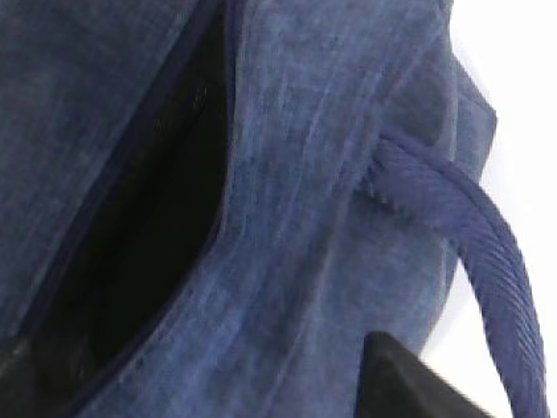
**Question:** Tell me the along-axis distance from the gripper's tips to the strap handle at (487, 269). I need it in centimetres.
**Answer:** 2.6 cm

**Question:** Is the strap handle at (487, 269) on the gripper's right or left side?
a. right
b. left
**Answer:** a.

